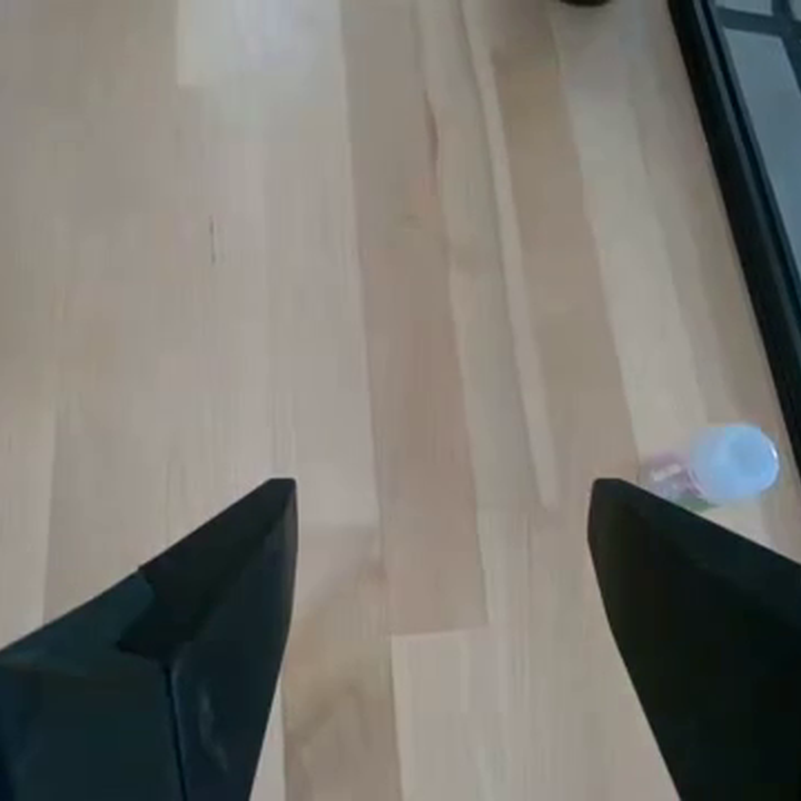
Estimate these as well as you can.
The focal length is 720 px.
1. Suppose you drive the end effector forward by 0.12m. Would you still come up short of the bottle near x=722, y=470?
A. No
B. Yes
B
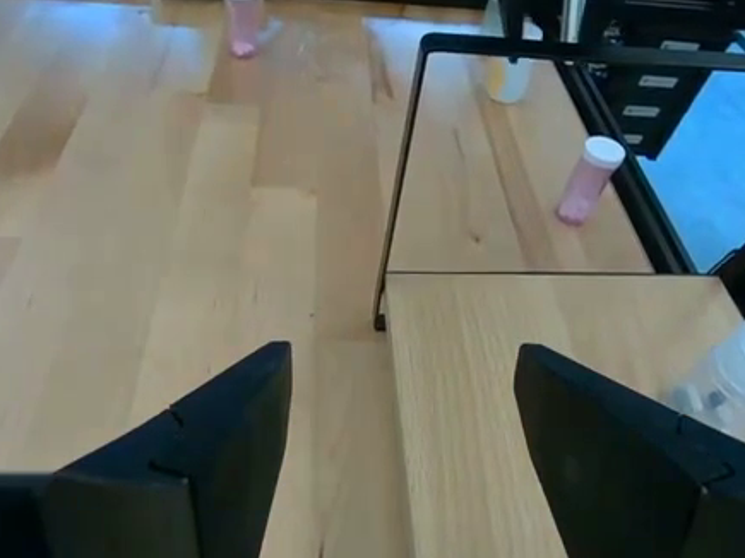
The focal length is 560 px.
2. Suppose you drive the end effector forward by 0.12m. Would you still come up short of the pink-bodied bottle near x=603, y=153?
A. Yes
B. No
A
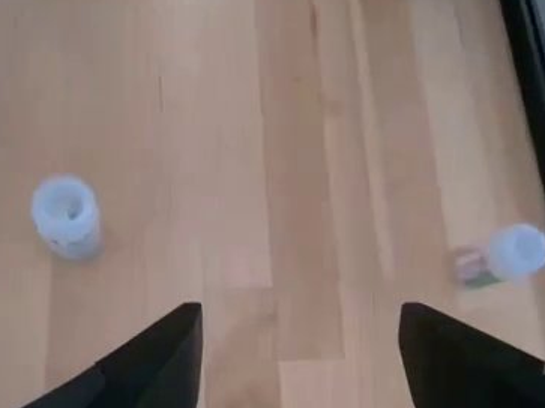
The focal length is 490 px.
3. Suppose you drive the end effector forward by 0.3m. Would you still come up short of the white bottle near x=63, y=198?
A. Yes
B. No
B
